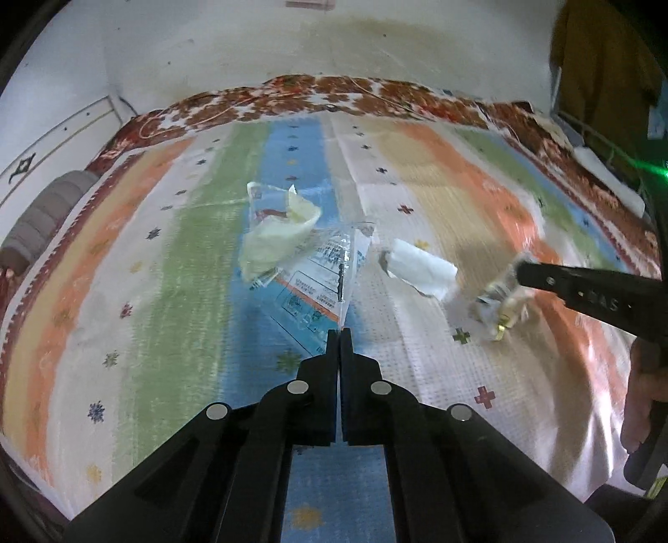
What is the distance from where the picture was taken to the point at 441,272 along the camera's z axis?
0.695ft

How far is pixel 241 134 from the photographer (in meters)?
0.52

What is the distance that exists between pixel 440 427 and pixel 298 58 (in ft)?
3.65

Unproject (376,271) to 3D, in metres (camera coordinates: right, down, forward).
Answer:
(0.038, -0.004, 0.247)

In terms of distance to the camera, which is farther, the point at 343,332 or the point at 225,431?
the point at 343,332

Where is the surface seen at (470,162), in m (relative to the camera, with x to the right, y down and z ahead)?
(0.281, -0.241, 0.454)

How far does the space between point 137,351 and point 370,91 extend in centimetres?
96.9

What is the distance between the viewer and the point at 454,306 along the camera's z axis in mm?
220

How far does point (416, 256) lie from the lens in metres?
0.22

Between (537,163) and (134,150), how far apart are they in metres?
1.28

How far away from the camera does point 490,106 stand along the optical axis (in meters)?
0.77

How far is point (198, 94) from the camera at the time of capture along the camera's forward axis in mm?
745

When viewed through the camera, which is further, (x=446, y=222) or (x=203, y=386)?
(x=446, y=222)

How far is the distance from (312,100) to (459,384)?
2.872 feet

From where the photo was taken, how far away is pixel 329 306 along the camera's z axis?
0.14 m

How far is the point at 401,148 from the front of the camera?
452mm

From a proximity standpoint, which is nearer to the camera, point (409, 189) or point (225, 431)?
point (225, 431)

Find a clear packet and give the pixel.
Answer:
[324,276]
